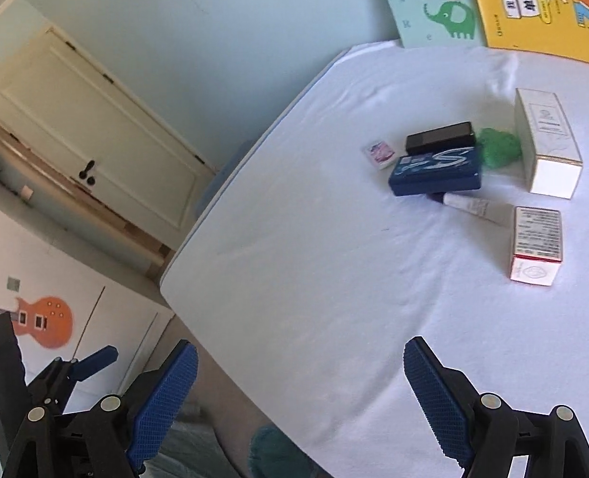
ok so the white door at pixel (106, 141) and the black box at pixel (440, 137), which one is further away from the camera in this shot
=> Farther: the white door
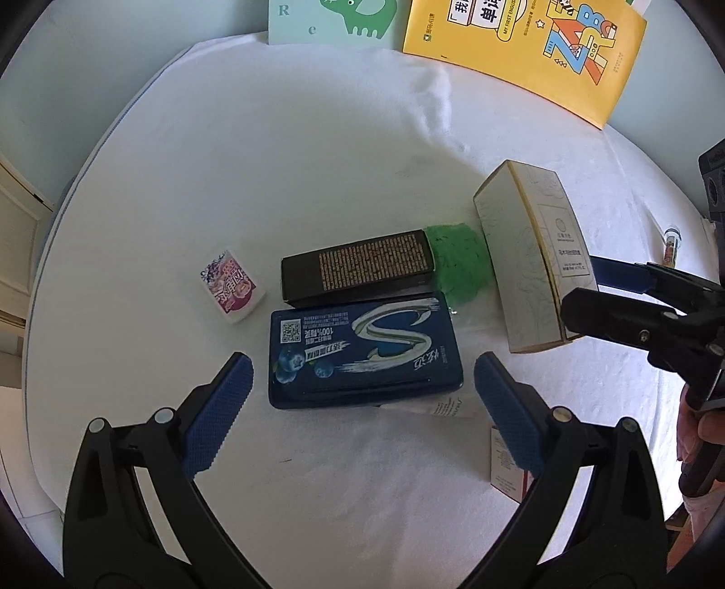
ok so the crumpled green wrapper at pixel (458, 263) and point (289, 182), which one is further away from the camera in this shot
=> Farther: point (289, 182)
